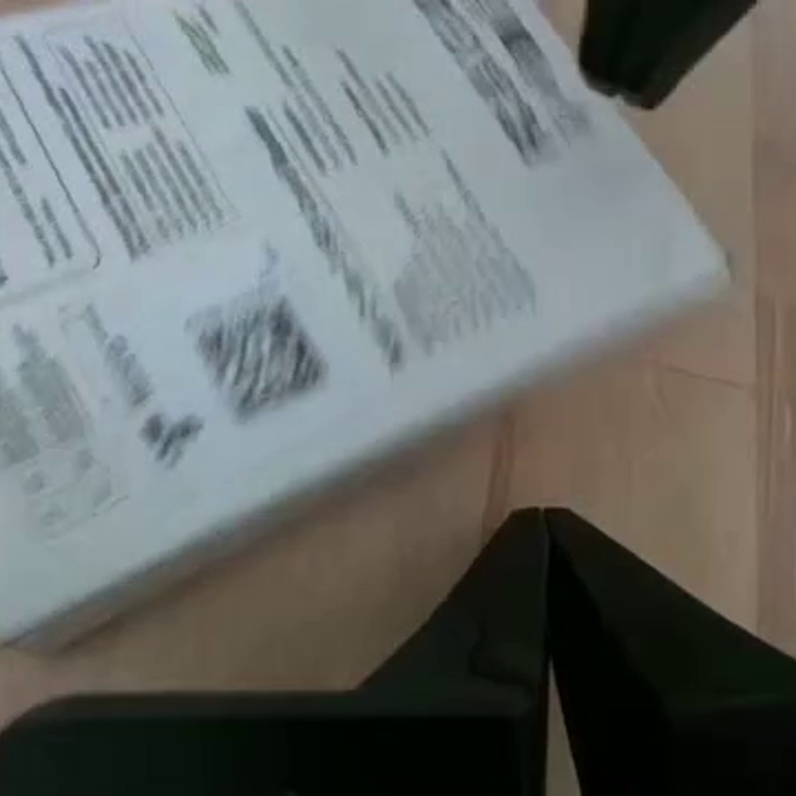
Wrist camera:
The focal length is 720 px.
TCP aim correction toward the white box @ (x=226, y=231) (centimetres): left: 4.3; up: 4.5
